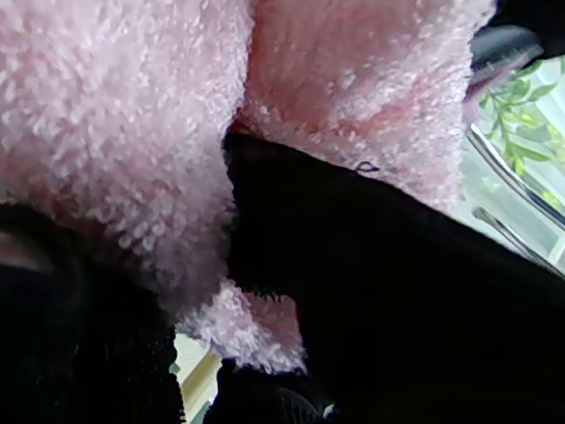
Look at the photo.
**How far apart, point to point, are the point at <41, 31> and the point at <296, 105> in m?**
0.046

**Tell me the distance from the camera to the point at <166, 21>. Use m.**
0.072

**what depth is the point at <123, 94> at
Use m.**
0.069

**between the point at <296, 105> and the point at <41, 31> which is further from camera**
point at <296, 105>

